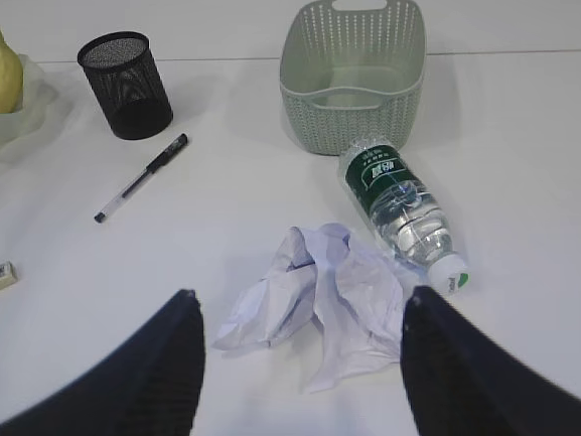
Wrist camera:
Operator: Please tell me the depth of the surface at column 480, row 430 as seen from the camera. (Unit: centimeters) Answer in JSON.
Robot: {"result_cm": 7.4}
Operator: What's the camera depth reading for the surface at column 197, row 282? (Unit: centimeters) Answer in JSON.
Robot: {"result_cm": 46.5}
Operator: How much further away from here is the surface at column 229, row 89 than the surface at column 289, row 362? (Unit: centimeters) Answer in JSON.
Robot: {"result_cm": 26.9}
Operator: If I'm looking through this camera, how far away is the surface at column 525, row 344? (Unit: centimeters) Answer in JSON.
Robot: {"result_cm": 38.6}
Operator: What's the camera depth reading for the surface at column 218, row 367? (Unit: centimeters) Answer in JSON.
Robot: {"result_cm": 40.6}
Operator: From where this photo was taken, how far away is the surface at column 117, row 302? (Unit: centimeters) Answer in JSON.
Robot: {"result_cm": 46.2}
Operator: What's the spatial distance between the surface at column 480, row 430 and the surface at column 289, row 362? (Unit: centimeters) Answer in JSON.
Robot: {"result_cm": 33.9}
